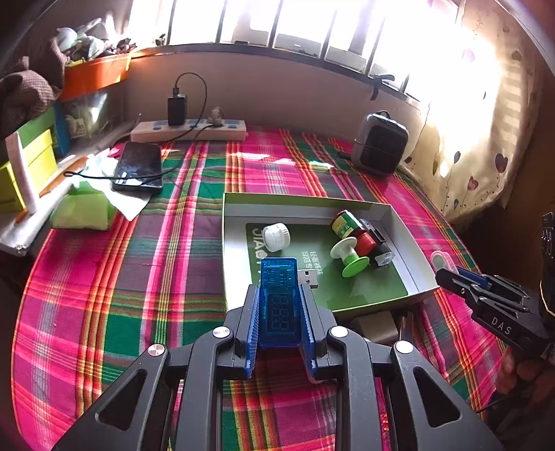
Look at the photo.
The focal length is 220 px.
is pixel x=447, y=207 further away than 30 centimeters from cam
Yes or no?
yes
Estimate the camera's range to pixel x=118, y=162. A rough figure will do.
It's roughly 25 centimeters from the lens.
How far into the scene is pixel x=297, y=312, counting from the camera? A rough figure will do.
Approximately 11 centimeters.
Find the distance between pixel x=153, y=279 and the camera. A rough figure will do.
17 centimeters, roughly.
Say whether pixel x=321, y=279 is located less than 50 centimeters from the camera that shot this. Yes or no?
yes
